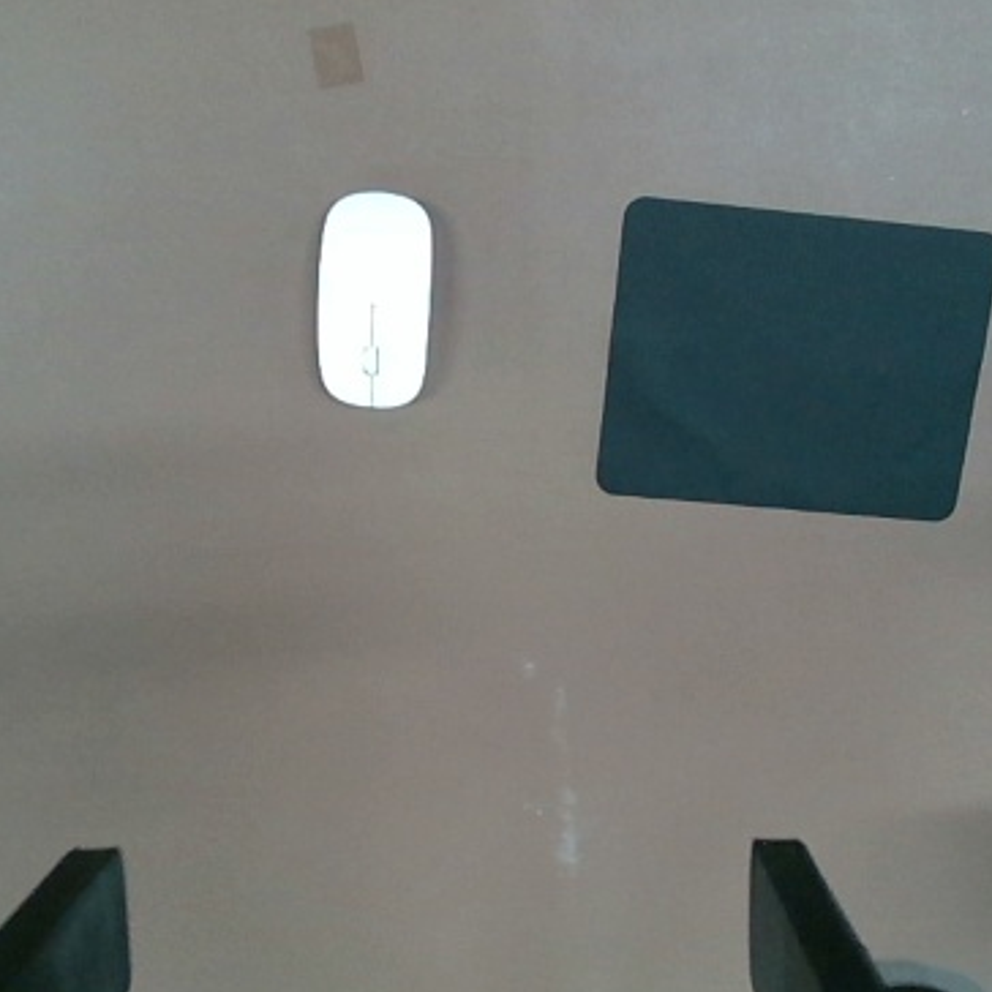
Where does the mouse sit, left or right, with respect to the gripper?
A: left
B: right
Answer: A
what depth is the mouse at
A: 537.7cm
B: 252.3cm
C: 55.5cm
D: 118.3cm
Answer: C
in the cam frame, jaws up or down toward the mouse
A: down
B: up
Answer: B
